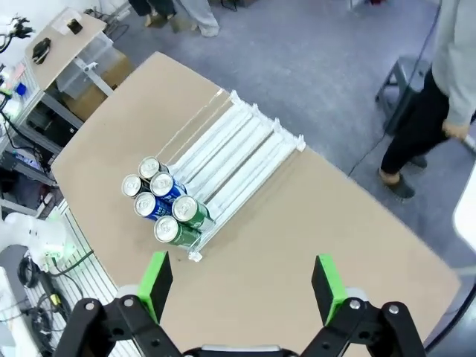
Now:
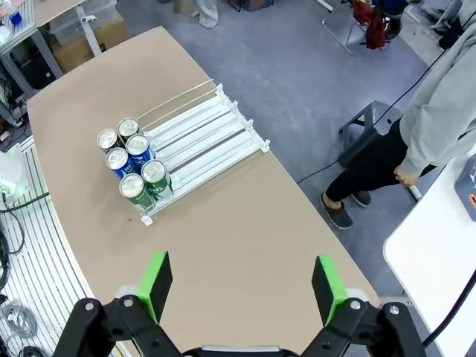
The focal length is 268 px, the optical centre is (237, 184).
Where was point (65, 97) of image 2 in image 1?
[85, 151]
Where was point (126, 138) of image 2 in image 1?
[149, 180]
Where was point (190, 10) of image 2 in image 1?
[188, 26]
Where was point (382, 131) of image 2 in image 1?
[417, 87]
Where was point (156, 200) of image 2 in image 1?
[200, 234]
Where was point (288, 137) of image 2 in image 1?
[327, 121]
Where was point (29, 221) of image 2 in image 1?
[84, 279]
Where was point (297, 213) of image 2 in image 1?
[353, 208]
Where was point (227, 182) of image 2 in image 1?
[269, 194]
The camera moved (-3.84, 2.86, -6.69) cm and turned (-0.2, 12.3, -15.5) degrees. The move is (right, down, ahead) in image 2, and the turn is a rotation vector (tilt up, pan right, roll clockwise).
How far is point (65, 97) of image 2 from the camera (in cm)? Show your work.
In image 1: (85, 151)
Lens distortion: too large to triangulate
Depth by eye ~ 74.6 cm
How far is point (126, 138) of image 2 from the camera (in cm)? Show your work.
In image 1: (149, 180)
Lens distortion: too large to triangulate
Depth by eye ~ 58.0 cm
